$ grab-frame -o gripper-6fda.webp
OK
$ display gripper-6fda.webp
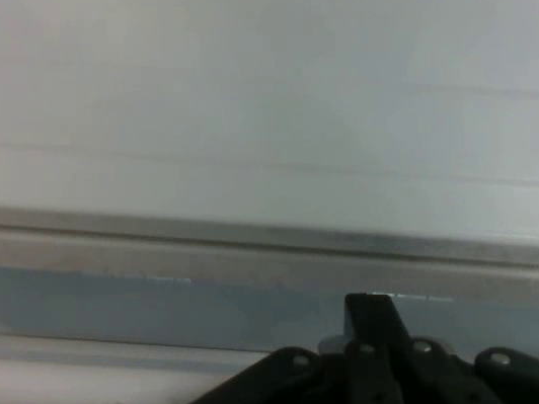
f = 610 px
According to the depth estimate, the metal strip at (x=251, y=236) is 8.3 inches from the camera.
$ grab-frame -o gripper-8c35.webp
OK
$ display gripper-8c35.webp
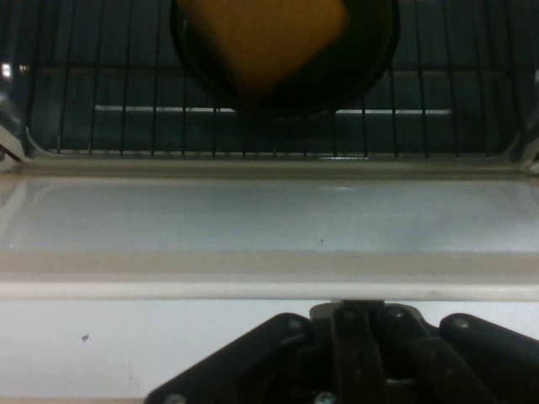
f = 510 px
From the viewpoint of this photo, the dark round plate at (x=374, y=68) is 13.0 inches away.
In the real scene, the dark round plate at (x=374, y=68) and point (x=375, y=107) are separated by 3.1 inches, point to point.
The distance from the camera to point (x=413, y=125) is 15.9 inches.
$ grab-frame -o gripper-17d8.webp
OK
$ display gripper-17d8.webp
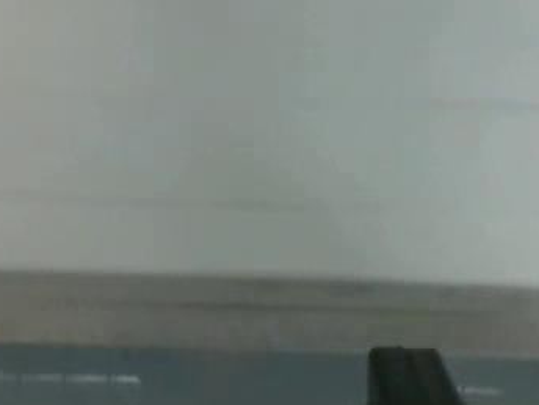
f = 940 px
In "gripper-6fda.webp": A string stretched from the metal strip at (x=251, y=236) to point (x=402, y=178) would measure 2.2 inches.
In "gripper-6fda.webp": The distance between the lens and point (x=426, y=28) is 9.3 inches.
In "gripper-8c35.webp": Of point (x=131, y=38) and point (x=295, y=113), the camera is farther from point (x=131, y=38).
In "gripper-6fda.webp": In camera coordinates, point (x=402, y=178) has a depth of 8.4 inches.
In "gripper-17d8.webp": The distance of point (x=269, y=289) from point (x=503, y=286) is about 2.5 inches.
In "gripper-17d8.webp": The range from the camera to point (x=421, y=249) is 10.2 inches.
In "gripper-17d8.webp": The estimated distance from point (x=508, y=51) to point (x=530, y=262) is 2.8 inches.
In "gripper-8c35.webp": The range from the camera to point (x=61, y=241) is 15.8 inches.
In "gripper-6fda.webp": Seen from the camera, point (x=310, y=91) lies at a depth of 8.8 inches.
